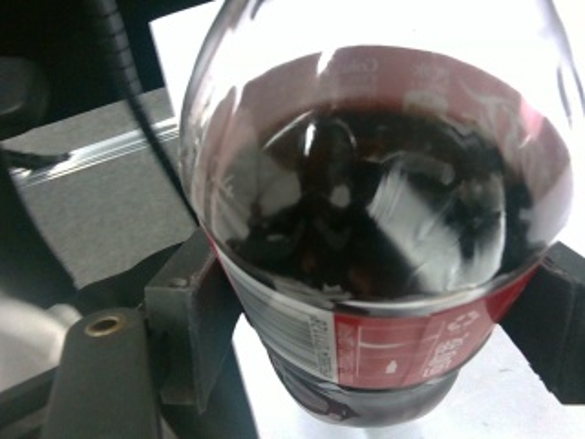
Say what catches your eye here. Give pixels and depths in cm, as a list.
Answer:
- bottle (381, 211): 5.7 cm

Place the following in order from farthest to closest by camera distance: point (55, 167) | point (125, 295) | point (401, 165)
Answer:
1. point (55, 167)
2. point (125, 295)
3. point (401, 165)

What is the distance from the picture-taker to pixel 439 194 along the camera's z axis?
5.7 centimetres

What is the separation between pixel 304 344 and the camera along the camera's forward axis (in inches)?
2.57

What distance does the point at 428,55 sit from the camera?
0.197 ft

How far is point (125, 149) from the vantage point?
160.3 centimetres

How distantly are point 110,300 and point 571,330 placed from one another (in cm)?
35.4

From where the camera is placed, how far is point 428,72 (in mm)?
60

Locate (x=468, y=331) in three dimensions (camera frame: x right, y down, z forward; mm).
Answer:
(29, 18, 62)

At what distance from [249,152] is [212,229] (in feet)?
0.043

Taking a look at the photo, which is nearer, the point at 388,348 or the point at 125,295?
the point at 388,348

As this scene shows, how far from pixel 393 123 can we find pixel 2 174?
40.0 centimetres

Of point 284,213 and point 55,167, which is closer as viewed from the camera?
point 284,213

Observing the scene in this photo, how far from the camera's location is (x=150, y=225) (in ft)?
4.495

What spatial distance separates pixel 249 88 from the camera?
0.208ft

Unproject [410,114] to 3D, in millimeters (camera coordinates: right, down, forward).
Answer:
(18, -16, 59)

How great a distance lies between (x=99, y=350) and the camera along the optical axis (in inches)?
2.51

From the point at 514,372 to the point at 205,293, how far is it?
0.146m
